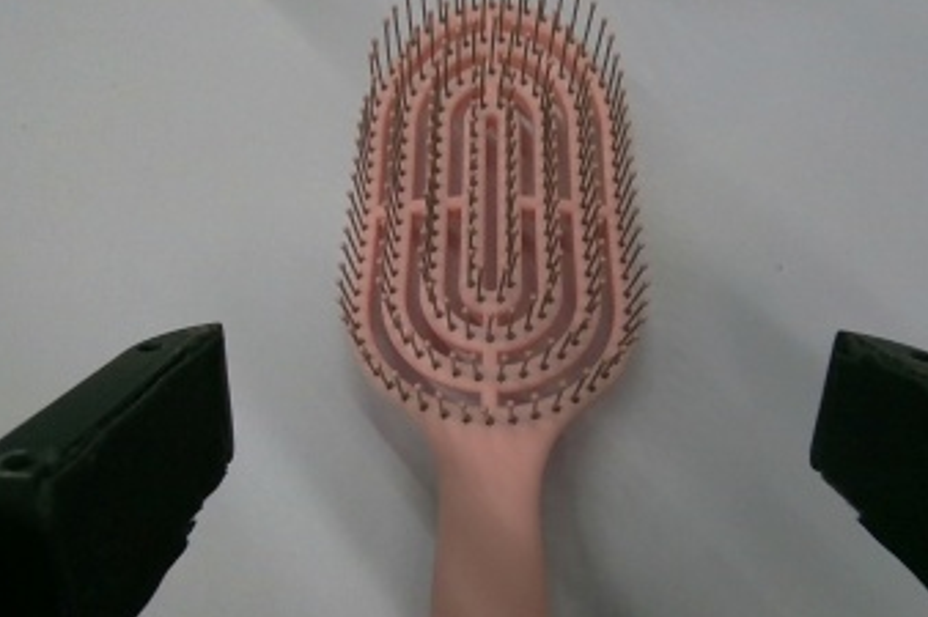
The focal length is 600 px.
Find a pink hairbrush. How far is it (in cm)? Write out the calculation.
Position in the image: (492, 281)
Endpoints: (341, 298), (641, 298)
Apparent span = 641 − 341 = 300 px
True span ≈ 7.5 cm
Depth = focal length × true span / apparent span = 600 × 7.5 / 300 = 15.0 cm
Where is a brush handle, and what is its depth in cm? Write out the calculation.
Position in the image: (492, 467)
Endpoints: (440, 527), (539, 527)
Apparent span = 539 − 440 = 99 px
True span ≈ 1.9 cm
Depth = focal length × true span / apparent span = 600 × 1.9 / 99 = 11.5 cm
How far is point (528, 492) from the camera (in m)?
0.119
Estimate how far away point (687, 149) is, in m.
0.168
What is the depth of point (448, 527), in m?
0.117
